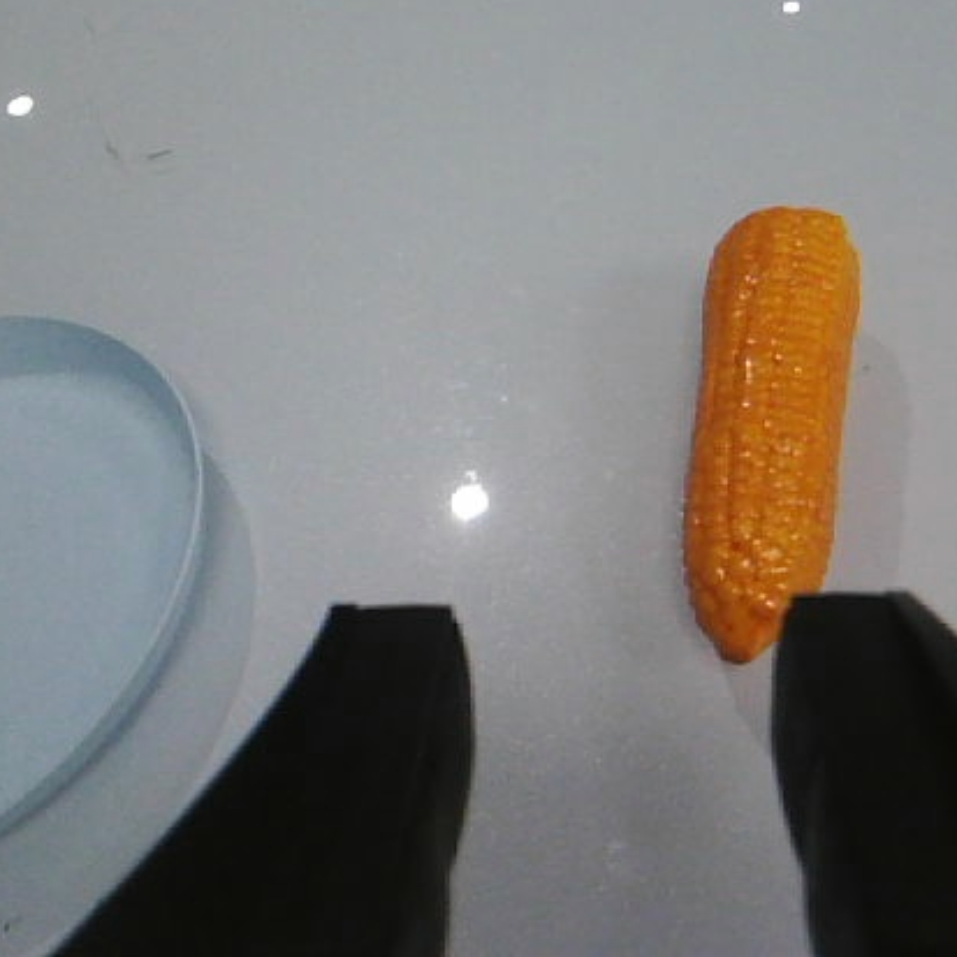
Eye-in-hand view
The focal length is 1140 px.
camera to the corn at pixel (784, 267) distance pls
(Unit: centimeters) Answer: 32 centimeters.
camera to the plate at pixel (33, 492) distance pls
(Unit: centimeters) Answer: 36 centimeters.
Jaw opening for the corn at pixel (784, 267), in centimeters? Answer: 4 centimeters.
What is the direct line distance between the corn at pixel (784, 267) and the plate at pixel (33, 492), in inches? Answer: 10 inches.
